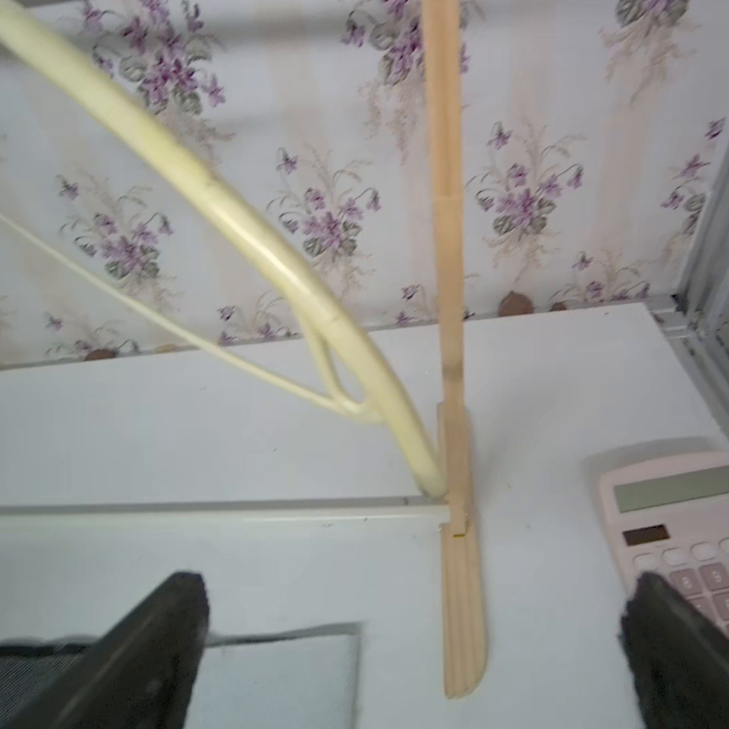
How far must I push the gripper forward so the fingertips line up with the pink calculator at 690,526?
about 18.8cm
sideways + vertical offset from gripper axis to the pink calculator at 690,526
right by 20.8cm; down by 18.6cm
